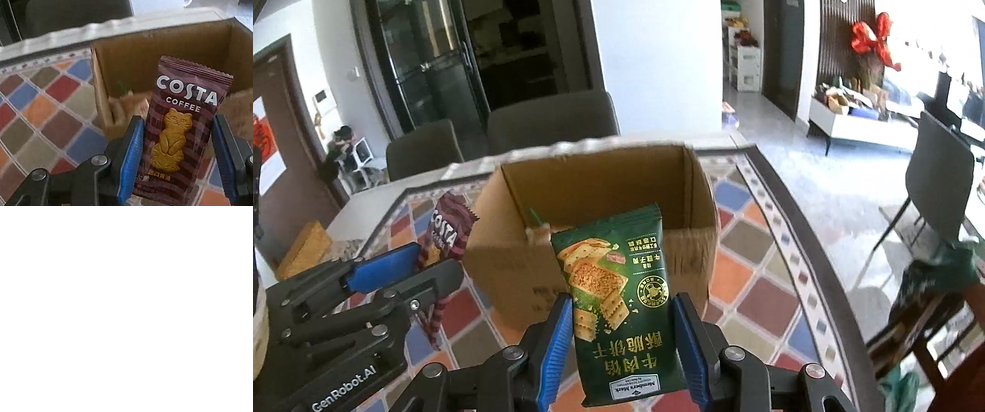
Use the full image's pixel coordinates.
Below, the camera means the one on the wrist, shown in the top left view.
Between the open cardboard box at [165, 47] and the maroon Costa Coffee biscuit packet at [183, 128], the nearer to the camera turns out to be the maroon Costa Coffee biscuit packet.
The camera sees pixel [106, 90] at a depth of 35 centimetres.
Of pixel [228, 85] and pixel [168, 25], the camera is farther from pixel [168, 25].
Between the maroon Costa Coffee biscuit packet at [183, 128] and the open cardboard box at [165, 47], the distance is 21 centimetres.
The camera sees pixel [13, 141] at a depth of 38 centimetres.
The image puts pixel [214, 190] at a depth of 27 centimetres.
